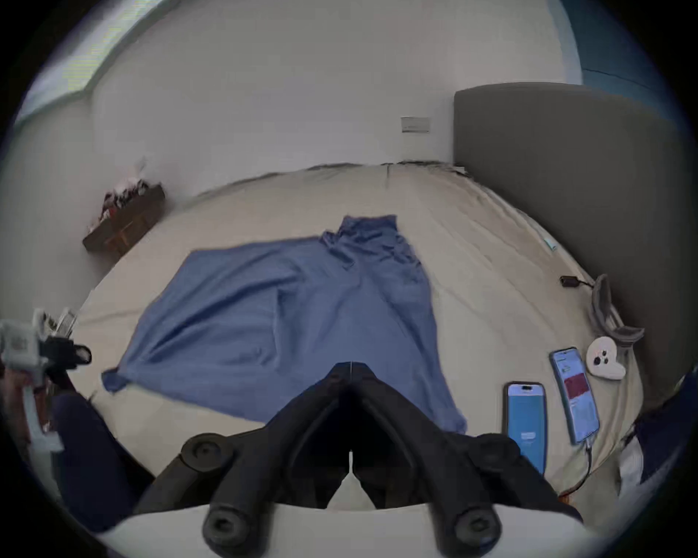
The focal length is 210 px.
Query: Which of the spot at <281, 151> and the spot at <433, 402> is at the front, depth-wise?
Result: The spot at <433, 402> sits closer.
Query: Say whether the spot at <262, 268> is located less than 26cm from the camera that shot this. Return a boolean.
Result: False
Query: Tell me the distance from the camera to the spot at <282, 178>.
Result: 111.6cm or so.
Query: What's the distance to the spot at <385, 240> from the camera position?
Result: It's roughly 49.4cm from the lens.
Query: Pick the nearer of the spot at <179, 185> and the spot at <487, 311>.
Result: The spot at <487, 311>, by the look of it.
